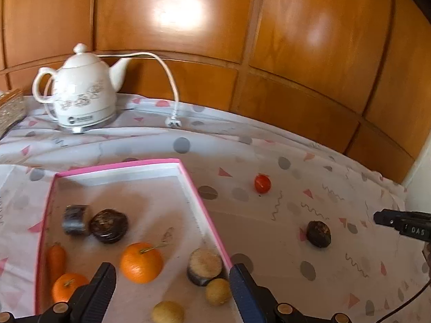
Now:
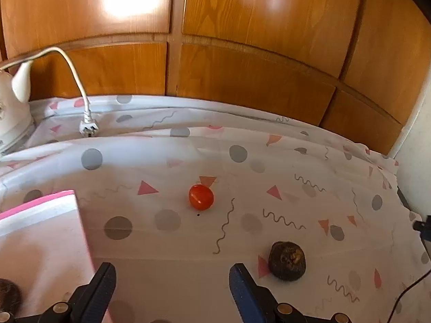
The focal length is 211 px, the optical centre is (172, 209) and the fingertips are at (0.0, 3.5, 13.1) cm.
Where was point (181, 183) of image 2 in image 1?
[246, 174]
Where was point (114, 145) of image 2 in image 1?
[199, 138]
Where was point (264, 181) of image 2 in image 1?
[301, 185]
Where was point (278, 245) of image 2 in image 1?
[312, 222]
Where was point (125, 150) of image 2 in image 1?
[206, 144]
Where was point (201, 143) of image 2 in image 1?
[259, 150]
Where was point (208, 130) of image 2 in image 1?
[264, 142]
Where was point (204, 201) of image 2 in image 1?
[265, 187]
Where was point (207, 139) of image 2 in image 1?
[263, 149]
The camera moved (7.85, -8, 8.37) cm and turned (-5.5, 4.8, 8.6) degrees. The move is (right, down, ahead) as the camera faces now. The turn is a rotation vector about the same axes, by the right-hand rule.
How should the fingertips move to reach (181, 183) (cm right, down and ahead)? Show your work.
Match in image 1: (246, 174)
Lens distortion: too large to triangulate
Estimated depth ≈ 27.6 cm
Right of the camera = (x - centre x) * depth / focal length = (181 - 172) * 27.6 / 211 = 1.2 cm
Down from the camera = (y - centre y) * depth / focal length = (183 - 209) * 27.6 / 211 = -3.4 cm
From the fingertips = (right, down, depth) - fingertips = (1.2, -3.4, 27.6) - (0.0, 3.5, 13.1) = (1.2, -6.9, 14.5) cm
Would closing now pinch that exact spot? no
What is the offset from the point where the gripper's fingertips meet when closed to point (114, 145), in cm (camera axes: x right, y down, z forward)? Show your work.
Match in image 1: (199, 138)
Lens distortion: too large to triangulate
Estimated depth ≈ 27.9 cm
Right of the camera ≈ -8.1 cm
Down from the camera ≈ -9.1 cm
From the fingertips = (right, down, depth) - fingertips = (-8.1, -9.1, 27.9) - (0.0, 3.5, 13.1) = (-8.1, -12.6, 14.8) cm
Would closing now pinch that exact spot? no
